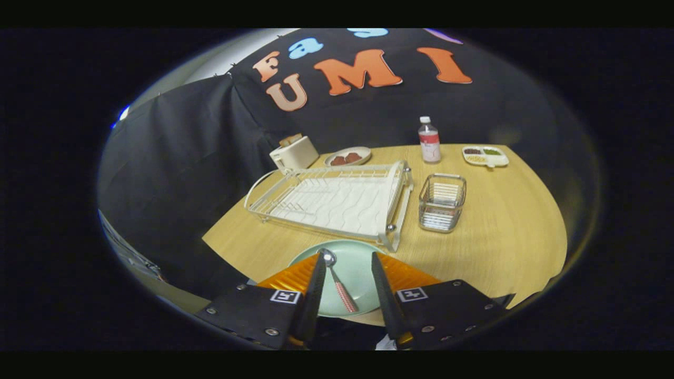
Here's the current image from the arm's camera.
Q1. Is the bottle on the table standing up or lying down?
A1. The bottle is standing upright.

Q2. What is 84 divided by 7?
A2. 12

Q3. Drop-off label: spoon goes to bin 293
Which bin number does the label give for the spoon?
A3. Bin 293

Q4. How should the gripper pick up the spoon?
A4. Close the jaws gently around its handle and lift it straight up without pushing on the plate.

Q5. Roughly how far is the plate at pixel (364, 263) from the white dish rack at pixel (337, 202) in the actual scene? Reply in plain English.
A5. A straight line from the plate at pixel (364, 263) to the white dish rack at pixel (337, 202) would be 239 millimeters long.

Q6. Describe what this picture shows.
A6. A wide-angle view shows a gripper over a green plate with a spoon, in front of a wooden table holding a dish rack, a wire basket, a bottle and some food, with colourful letters on a dark curtain behind.

